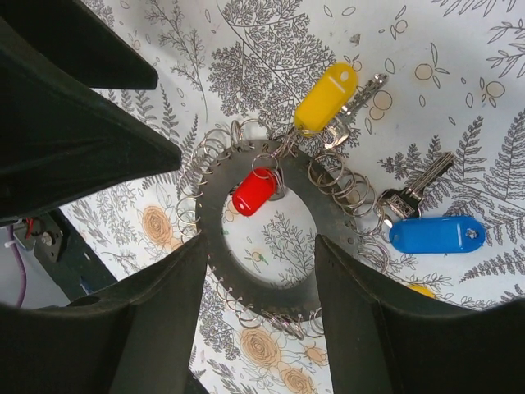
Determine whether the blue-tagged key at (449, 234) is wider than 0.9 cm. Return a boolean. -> true
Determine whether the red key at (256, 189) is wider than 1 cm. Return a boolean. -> true
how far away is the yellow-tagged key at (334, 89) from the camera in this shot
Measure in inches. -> around 7.4 in
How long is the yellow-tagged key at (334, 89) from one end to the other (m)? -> around 0.045 m
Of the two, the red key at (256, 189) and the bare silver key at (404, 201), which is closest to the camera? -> the bare silver key
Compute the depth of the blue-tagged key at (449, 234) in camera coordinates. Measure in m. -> around 0.176 m
